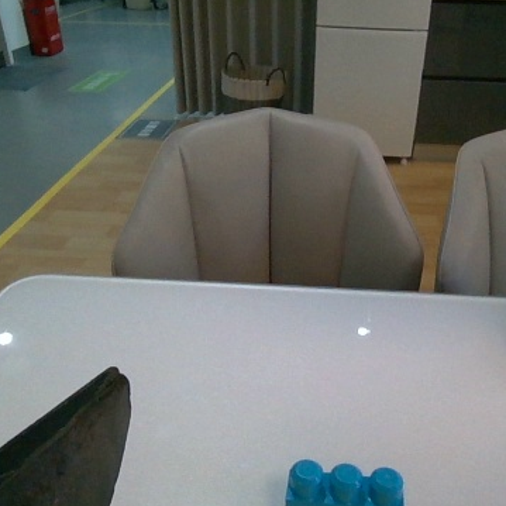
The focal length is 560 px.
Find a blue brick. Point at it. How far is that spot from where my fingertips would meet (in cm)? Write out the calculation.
Where the fingertips would meet: pixel (354, 391), depth ≈ 10.2 cm
Blue brick: pixel (338, 502), depth ≈ 44.3 cm
Ahead = object depth − fingertip depth = 44.3 − 10.2 = 34.1 cm
Right of the fingertips ≈ 1.8 cm
Down from the fingertips ≈ 16.0 cm
Distance = √(ahead² + right² + down²) = √(34.1² + 1.8² + 16.0²) = 37.7 cm
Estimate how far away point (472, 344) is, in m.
0.712
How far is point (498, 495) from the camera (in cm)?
50.8
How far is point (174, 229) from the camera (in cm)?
89.6
